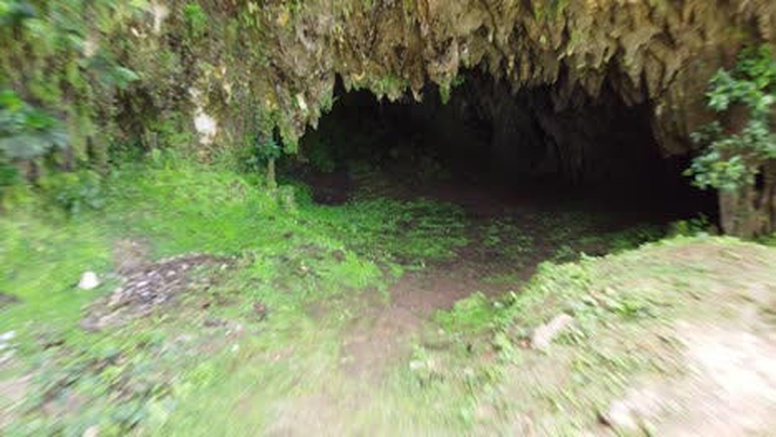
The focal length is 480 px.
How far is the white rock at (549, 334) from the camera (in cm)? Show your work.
Endpoints: (531, 348), (568, 314)
True size: about 31.8 cm
Size in pixels = sqrt((568 - 531)^2 + (348 - 314)^2) = 50 px
Depth = focal length * true size / size in pixels = 480 * 31.8 / 50 = 305.3 cm
